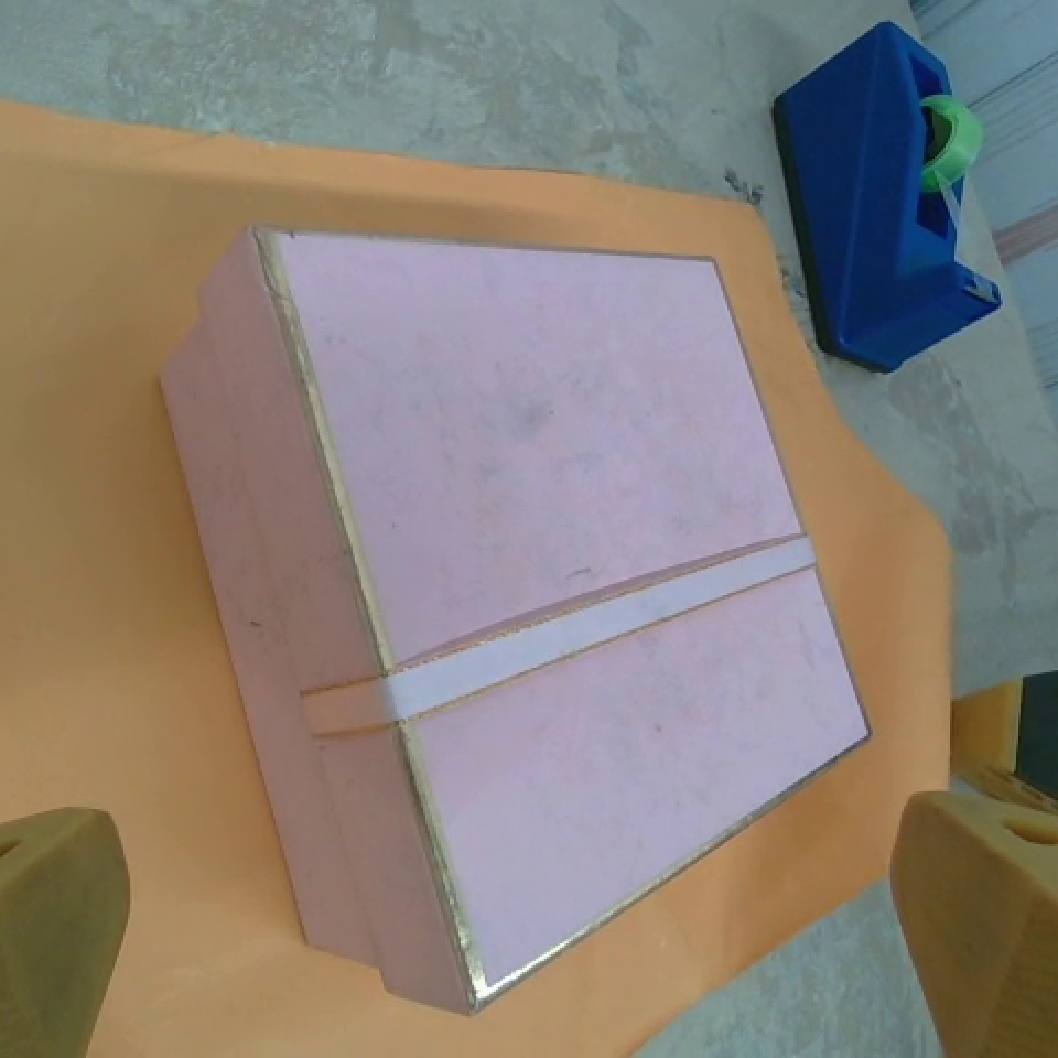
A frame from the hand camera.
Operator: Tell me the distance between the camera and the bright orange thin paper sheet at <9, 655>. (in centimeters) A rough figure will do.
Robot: 18
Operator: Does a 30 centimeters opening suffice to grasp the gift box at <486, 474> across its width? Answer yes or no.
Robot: yes
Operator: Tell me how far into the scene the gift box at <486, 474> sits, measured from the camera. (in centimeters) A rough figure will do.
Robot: 18
